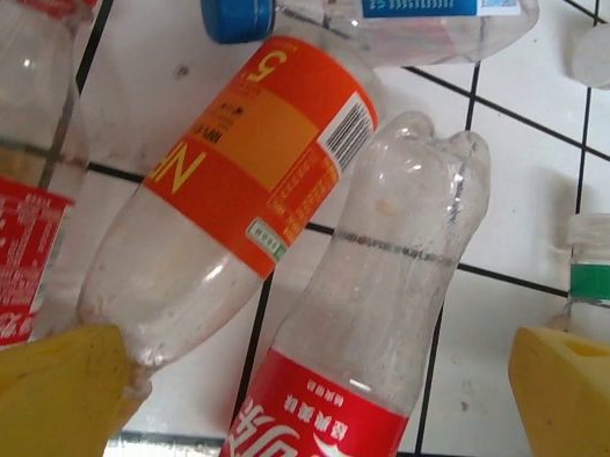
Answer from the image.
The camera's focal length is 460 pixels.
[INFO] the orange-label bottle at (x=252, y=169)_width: 7.4 centimeters.
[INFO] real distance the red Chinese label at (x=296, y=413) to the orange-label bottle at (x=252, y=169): 8.4 centimeters.
